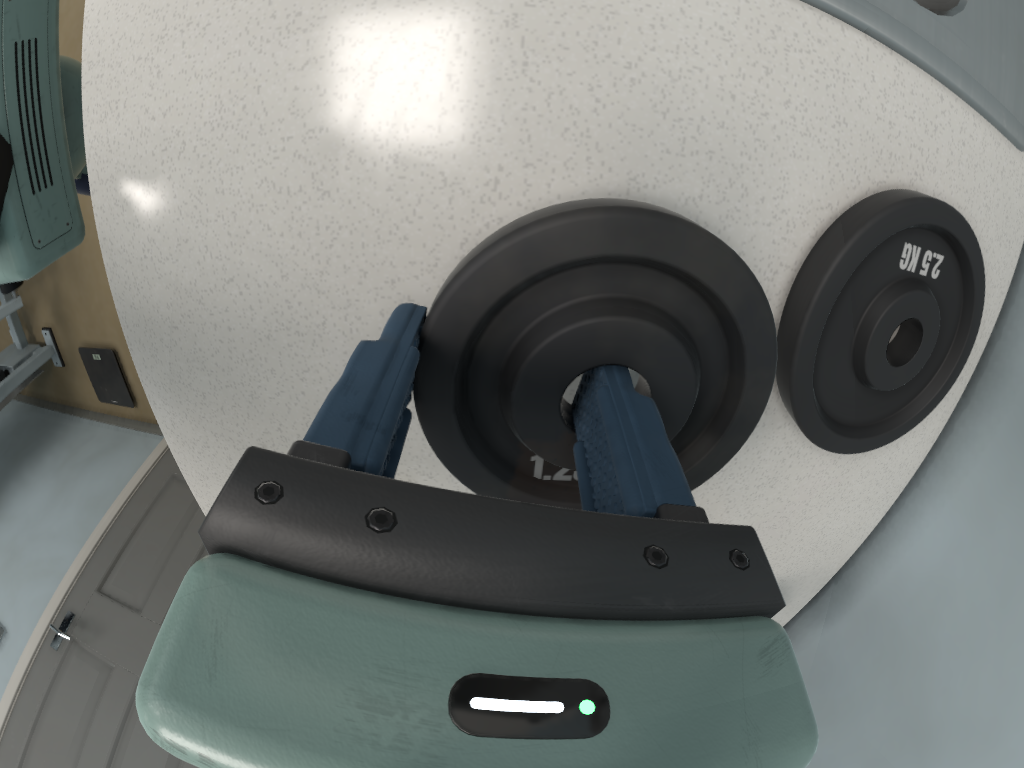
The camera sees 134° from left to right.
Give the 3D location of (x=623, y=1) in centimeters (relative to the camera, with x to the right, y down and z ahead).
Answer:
(4.4, -15.1, 12.2)

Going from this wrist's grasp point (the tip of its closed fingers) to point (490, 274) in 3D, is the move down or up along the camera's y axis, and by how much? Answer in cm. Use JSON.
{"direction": "up", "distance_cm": 2.1}

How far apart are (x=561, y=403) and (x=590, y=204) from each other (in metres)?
0.071

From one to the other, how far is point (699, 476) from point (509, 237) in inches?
4.72

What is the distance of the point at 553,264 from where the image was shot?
0.384 feet

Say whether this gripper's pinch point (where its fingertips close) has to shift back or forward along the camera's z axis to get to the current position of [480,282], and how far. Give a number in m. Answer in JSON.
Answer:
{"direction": "back", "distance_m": 0.033}

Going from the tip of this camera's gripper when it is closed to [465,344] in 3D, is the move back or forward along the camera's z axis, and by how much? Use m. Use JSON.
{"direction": "back", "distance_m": 0.022}

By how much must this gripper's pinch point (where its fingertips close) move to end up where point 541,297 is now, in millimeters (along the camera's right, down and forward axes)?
(12, -17, -23)

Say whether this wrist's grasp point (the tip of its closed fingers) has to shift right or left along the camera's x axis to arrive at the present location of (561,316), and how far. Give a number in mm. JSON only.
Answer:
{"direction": "right", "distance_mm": 18}

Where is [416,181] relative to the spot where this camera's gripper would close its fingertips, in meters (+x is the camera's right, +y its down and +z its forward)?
(-0.037, -0.076, 0.015)

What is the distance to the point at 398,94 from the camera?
0.147 m

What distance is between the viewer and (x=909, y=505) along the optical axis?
0.267 metres

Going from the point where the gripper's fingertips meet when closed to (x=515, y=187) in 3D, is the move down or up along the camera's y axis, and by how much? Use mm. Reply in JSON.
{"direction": "up", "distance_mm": 72}

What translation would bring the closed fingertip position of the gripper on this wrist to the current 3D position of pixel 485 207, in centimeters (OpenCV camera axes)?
(-0.8, -6.5, 2.1)

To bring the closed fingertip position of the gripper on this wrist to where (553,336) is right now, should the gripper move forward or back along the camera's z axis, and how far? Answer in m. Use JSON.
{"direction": "back", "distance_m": 0.024}

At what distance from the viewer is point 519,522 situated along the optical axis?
2.55 inches

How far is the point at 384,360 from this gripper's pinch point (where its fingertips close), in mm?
54

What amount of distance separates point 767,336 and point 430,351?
0.110m

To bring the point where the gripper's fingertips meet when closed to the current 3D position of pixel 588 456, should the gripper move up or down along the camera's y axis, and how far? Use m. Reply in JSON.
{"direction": "down", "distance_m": 0.031}

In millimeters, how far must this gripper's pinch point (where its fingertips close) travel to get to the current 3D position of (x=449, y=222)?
69
